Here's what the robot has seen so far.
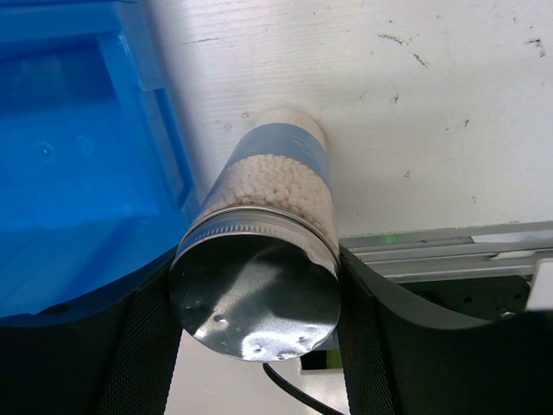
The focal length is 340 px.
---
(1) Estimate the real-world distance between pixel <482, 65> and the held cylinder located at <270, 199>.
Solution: ~18.3 centimetres.
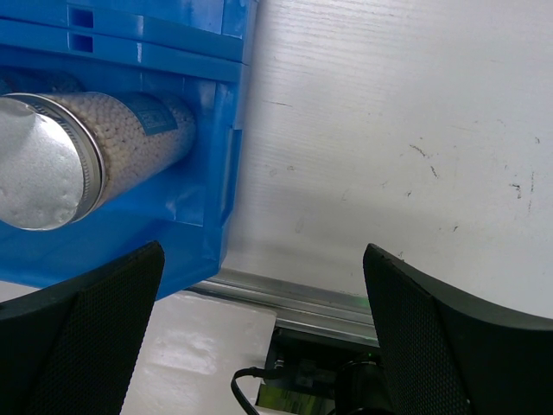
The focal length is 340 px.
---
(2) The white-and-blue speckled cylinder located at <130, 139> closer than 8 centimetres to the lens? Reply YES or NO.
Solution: NO.
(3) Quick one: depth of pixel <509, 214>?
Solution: ~27.8 centimetres.
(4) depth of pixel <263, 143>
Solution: ~27.9 centimetres.
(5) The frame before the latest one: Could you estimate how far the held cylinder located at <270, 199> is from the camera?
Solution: ~11.4 centimetres.
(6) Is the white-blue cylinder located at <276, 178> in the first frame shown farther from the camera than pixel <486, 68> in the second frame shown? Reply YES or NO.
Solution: NO.
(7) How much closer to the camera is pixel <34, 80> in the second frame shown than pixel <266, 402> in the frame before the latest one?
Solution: 15.7 centimetres.
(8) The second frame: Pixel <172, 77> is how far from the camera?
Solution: ~26.6 centimetres.
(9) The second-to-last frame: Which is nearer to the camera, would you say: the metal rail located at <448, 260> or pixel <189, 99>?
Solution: Pixel <189, 99>.
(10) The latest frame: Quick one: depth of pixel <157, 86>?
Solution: ~27.0 centimetres.
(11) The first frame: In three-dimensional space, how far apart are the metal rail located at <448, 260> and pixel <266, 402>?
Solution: ~25.9 centimetres.
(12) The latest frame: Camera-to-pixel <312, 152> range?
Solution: ~27.8 centimetres.
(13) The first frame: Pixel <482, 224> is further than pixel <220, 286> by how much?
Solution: ~16.0 centimetres.
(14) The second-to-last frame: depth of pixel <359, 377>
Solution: ~10.0 centimetres.
